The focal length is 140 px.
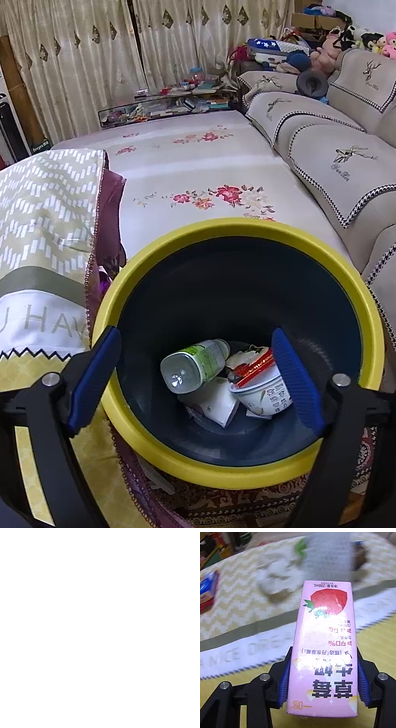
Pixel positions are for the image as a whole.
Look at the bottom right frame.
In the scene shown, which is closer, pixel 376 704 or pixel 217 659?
pixel 376 704

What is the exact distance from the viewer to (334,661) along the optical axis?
0.292 ft

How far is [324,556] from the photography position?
0.202 meters

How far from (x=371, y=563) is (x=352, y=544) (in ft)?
0.365

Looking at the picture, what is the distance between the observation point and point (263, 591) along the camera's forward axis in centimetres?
25.0

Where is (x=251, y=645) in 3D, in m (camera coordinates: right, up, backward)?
(-0.069, -0.024, -0.198)

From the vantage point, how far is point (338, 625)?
3.95 inches

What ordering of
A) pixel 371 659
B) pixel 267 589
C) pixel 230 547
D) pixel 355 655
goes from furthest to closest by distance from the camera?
pixel 230 547, pixel 267 589, pixel 371 659, pixel 355 655

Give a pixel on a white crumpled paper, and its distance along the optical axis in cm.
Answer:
(277,576), 26.0 cm

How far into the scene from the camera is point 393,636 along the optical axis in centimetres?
16.9

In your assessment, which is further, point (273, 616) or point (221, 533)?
point (221, 533)

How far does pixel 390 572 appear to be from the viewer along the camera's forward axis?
238 millimetres

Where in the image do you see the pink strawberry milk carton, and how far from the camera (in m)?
[324,648], 0.094 m

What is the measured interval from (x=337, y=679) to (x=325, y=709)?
21 millimetres

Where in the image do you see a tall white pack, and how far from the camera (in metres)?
[332,544], 0.193 metres

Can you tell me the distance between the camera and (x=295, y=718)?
0.462 feet

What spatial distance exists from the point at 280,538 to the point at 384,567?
176.9 centimetres

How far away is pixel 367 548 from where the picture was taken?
0.930 ft

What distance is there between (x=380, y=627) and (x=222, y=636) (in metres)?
0.254

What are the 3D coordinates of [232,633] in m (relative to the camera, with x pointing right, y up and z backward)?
(-0.110, -0.008, -0.214)
